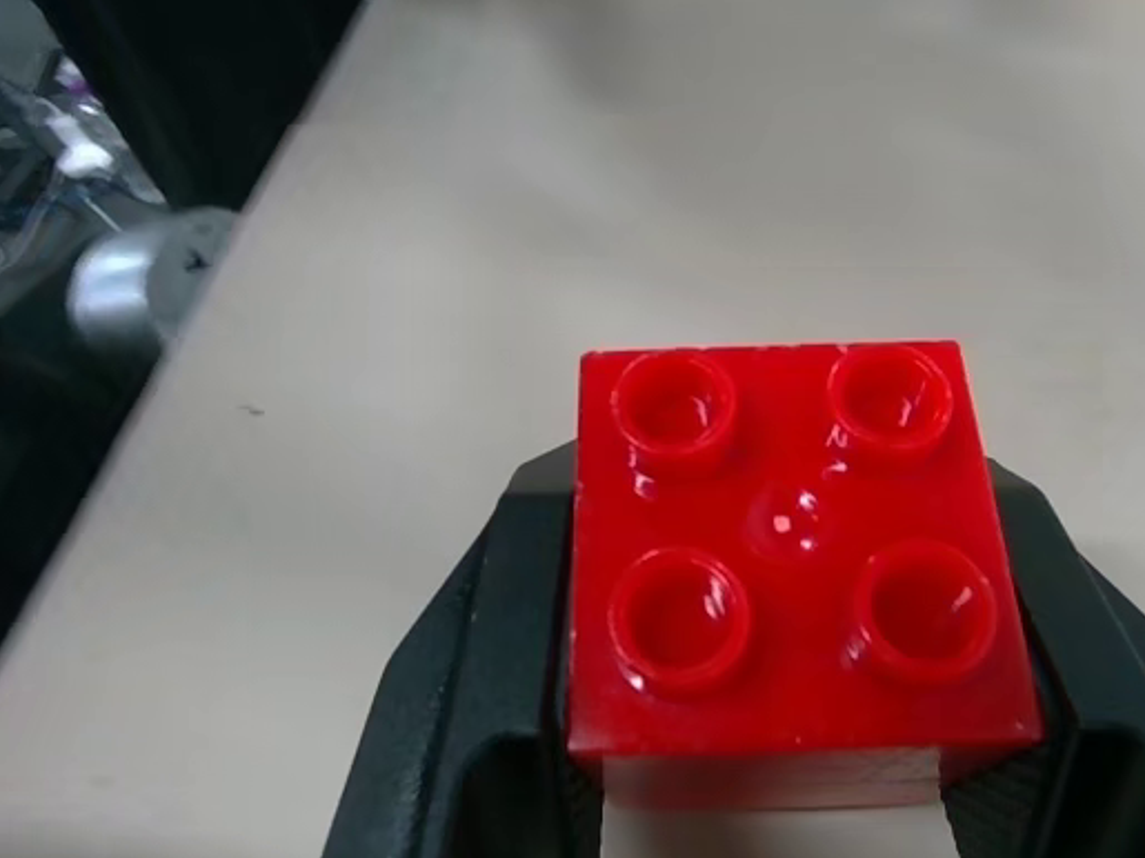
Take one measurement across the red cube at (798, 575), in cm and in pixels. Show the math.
Physical span ≈ 3.2 cm
Edge pixels: (573, 581), (1008, 571)
Span in the image = √((1008 - 573)² + (581 - 571)²) = 435 px
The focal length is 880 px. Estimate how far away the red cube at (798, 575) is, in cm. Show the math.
Depth = focal length × physical span / span in the image = 880 × 3.2 / 435 = 6.5 cm
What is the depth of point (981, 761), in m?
0.065
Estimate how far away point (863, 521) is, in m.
0.067
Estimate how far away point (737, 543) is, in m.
0.066
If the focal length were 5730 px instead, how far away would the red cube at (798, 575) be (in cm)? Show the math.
Depth = focal length × physical span / span in the image = 5730 × 3.2 / 435 = 42.2 cm
